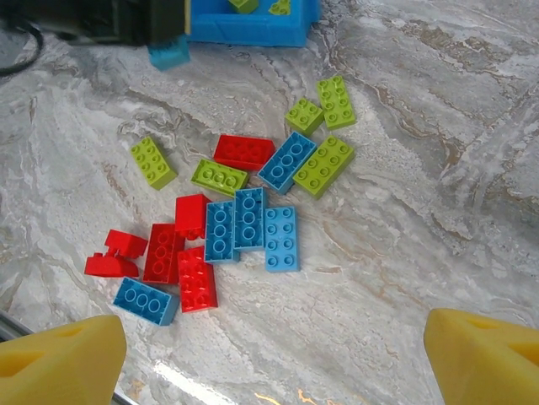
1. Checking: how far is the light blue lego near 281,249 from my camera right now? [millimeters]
324
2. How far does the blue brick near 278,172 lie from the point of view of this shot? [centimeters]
35.8
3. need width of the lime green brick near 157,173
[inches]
1.2
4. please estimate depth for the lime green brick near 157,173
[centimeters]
39.3
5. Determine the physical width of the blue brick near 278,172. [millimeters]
31
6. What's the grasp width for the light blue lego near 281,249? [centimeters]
3.2
